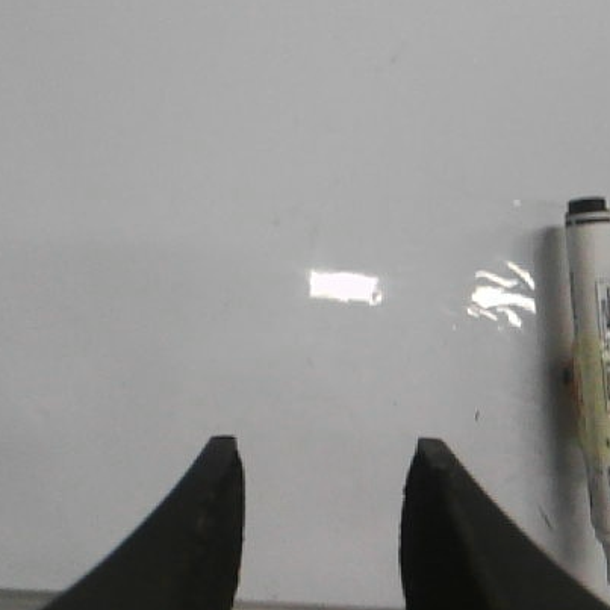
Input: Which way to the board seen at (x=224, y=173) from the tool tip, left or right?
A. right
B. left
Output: B
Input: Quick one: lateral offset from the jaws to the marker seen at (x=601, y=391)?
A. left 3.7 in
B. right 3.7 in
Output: B
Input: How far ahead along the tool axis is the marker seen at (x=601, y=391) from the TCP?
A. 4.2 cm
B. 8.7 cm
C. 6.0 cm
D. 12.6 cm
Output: D
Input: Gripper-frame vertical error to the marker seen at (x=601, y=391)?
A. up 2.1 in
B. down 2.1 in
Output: B
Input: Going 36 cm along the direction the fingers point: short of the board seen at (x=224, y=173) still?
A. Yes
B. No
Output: B
